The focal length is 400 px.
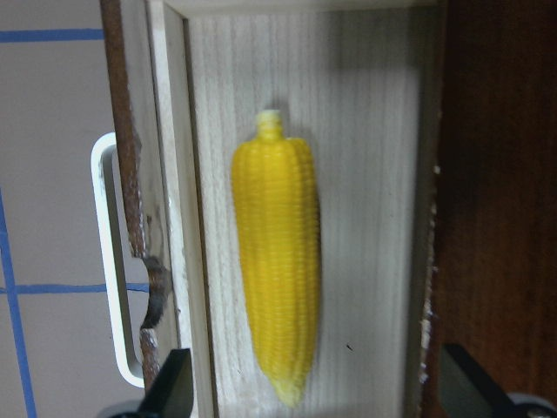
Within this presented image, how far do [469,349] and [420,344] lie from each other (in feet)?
0.08

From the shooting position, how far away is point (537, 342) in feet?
0.64

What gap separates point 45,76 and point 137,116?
0.24 m

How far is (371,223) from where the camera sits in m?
0.27

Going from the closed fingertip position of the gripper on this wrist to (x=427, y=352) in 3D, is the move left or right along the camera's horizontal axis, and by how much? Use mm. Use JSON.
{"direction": "right", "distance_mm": 58}

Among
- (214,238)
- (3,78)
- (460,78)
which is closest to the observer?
(460,78)

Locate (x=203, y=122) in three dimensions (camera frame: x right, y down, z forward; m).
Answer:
(-0.049, -0.056, 0.254)

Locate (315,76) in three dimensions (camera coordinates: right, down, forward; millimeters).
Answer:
(21, -83, 251)

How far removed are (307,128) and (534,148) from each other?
5.01 inches

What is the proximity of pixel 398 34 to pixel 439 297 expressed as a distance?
6.19 inches

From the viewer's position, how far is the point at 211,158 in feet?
0.85

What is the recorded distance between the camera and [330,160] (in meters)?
0.26

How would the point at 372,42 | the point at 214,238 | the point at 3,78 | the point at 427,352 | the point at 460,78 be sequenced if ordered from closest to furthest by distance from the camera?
the point at 460,78 < the point at 427,352 < the point at 372,42 < the point at 214,238 < the point at 3,78

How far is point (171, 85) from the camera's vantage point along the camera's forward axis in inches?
8.45

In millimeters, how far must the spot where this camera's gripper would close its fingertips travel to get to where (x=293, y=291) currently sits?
97

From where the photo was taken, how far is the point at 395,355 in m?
0.29

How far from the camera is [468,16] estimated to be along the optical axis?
0.544ft

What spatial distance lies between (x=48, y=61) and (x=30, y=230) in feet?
0.53

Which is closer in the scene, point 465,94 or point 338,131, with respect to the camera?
point 465,94

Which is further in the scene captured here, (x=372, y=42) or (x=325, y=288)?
(x=325, y=288)

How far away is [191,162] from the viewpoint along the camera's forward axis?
9.99 inches

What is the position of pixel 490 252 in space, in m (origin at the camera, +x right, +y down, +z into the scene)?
(0.096, 0.019, 0.185)

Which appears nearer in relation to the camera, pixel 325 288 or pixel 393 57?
pixel 393 57

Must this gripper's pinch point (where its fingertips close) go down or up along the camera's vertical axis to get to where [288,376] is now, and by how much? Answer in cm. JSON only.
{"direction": "down", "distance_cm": 5.6}

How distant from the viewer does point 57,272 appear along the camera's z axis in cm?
40.6

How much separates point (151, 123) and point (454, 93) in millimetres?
145

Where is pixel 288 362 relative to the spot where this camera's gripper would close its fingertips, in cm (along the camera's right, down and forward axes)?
(-0.7, 4.5, 11.1)
